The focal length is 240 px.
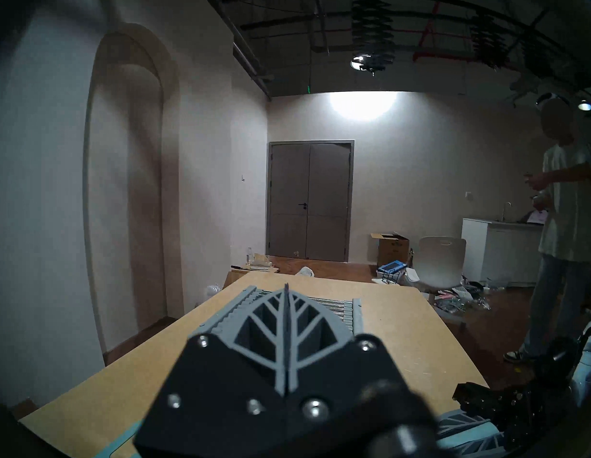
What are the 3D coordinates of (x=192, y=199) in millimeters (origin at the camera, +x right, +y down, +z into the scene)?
(-882, -256, 1956)

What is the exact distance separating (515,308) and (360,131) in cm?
338.8

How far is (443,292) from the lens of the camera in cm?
258.1

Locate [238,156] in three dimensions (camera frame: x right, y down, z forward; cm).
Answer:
(-81.2, -104.3, 329.4)

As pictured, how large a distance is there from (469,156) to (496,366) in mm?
3492

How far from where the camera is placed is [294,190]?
4256 millimetres

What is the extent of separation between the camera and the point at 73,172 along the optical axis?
966 mm

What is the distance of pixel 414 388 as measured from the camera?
319 millimetres

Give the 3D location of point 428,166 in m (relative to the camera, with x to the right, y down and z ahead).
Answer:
(2.226, -1.052, 3.758)

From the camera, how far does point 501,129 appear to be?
133.95 inches

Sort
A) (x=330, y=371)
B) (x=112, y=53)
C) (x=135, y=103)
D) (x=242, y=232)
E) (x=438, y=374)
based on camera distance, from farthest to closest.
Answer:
(x=242, y=232) → (x=135, y=103) → (x=112, y=53) → (x=438, y=374) → (x=330, y=371)

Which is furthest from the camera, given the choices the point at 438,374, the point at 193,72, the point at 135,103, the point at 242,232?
the point at 242,232

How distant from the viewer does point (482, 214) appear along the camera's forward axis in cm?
361.9

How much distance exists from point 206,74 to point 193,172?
0.972 meters

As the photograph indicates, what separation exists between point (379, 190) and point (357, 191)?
0.364 m

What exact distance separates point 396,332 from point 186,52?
236.7 cm

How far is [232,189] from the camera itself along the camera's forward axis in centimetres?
316.2

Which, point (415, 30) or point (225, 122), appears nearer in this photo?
point (225, 122)

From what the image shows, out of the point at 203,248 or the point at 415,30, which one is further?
the point at 415,30

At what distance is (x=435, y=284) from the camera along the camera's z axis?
71.56 inches

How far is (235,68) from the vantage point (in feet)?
9.996

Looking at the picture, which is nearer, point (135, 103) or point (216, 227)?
point (135, 103)

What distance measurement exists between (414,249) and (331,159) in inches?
82.86
